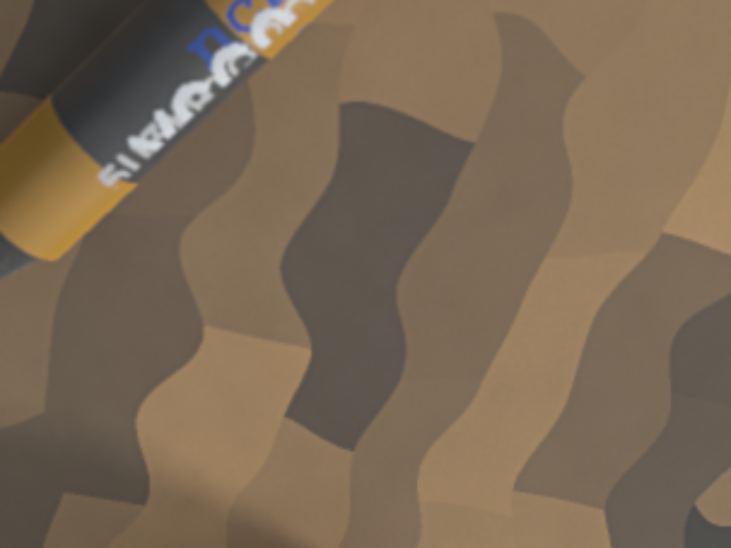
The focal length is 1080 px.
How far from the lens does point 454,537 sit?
0.22 m

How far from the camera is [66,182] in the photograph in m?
0.15

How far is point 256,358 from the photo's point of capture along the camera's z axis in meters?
0.19

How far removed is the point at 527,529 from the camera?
21.7 centimetres

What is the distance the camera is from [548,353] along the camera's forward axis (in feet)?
0.65

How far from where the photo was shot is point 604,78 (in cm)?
17.6

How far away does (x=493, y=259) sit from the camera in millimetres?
188

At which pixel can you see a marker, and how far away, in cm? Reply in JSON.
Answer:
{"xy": [215, 22], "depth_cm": 14.4}

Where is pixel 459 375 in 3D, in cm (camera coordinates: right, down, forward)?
(1.6, 1.8, 19.8)

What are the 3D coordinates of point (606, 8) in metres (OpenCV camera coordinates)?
(0.036, -0.041, 0.170)

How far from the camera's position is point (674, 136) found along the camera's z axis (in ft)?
0.60
